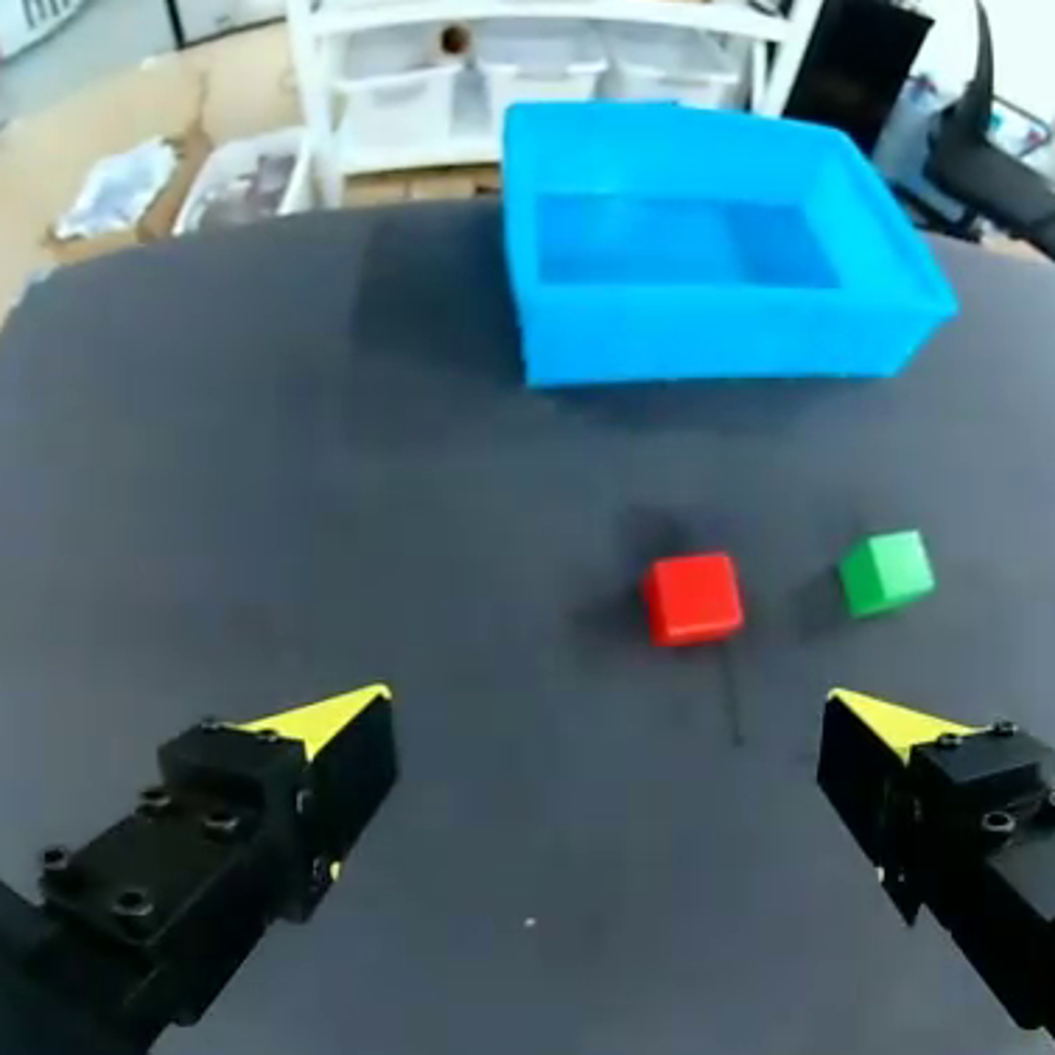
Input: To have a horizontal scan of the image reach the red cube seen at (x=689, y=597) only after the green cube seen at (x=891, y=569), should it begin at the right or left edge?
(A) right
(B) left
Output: A
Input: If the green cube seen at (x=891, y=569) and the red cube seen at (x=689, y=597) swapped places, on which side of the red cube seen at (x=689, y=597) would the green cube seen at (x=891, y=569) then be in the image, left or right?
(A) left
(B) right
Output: A
